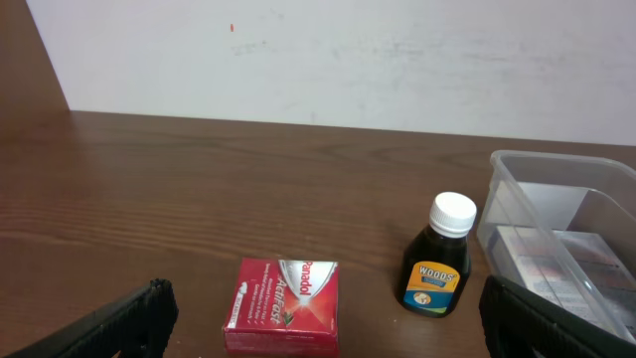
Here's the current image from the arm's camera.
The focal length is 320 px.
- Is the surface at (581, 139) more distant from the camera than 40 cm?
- Yes
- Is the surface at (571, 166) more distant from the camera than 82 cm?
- No
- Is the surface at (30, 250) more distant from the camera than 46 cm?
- No
